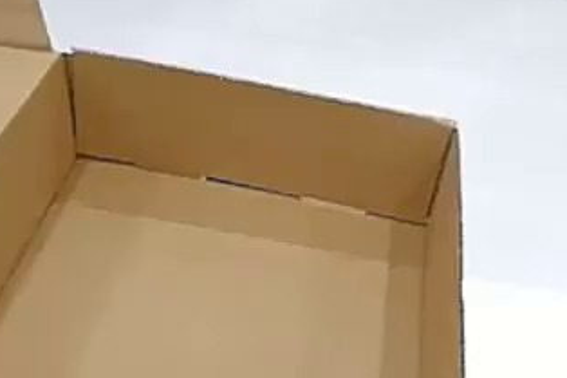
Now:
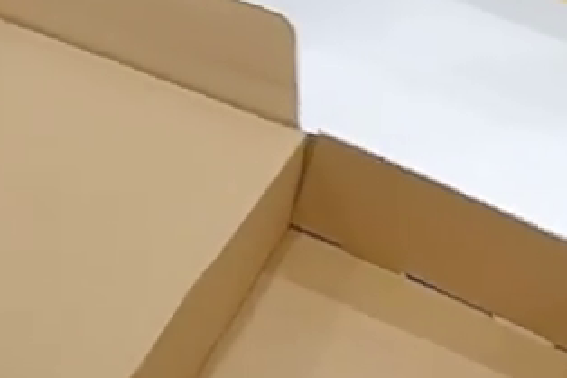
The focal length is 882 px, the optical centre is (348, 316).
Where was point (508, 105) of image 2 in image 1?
[370, 47]
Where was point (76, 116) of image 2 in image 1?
out of view
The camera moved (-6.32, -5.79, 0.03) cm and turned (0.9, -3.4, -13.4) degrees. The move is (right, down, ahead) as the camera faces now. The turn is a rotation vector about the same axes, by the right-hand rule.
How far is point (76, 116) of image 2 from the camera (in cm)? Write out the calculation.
Match in image 1: out of view, so can't triangulate
Estimated depth ≈ 42.5 cm
